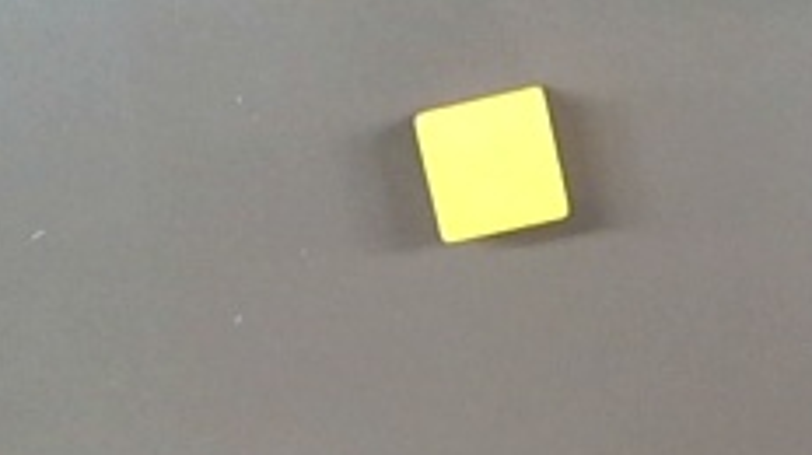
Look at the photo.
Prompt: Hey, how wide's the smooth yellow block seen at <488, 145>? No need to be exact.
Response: It measures about 49 mm.

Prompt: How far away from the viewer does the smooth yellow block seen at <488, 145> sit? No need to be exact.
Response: Roughly 500 mm.

